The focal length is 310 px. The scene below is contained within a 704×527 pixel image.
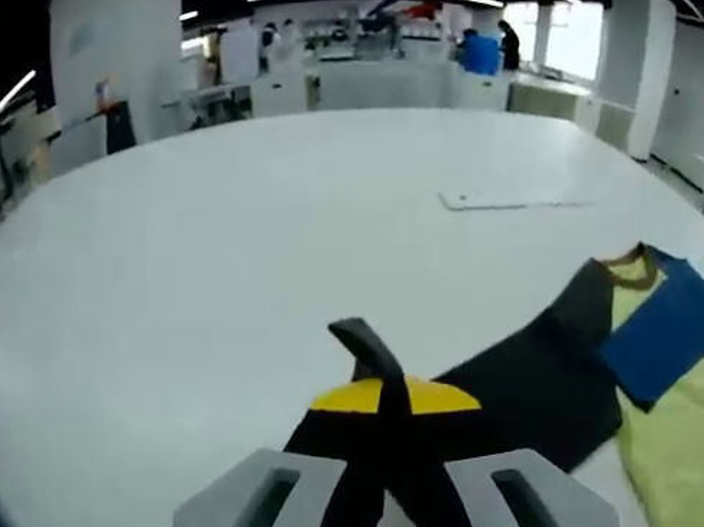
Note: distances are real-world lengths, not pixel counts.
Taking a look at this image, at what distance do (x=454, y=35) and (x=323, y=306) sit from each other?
6.113 metres

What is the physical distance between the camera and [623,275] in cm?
27.0

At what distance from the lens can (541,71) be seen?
3.197 meters

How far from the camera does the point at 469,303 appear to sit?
279 mm

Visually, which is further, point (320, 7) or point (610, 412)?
point (320, 7)

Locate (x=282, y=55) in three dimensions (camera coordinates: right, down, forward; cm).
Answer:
(-54.4, -145.6, 178.2)

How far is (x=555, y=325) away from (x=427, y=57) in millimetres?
2275

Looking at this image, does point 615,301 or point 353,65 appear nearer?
point 615,301

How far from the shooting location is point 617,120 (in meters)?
2.402

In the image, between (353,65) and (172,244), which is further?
(353,65)

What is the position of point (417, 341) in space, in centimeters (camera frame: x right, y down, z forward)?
(5.5, 6.7, 25.4)

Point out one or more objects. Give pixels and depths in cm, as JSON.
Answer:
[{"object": "thin flat white sheet", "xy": [511, 199], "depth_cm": 41.9}, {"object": "cuff", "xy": [359, 341], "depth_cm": 14.1}]

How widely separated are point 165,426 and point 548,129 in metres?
1.092

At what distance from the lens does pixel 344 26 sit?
474.7cm

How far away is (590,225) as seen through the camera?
0.363m

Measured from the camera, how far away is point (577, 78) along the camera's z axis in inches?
130.37

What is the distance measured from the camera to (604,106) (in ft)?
6.622

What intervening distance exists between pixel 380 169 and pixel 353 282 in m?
0.266
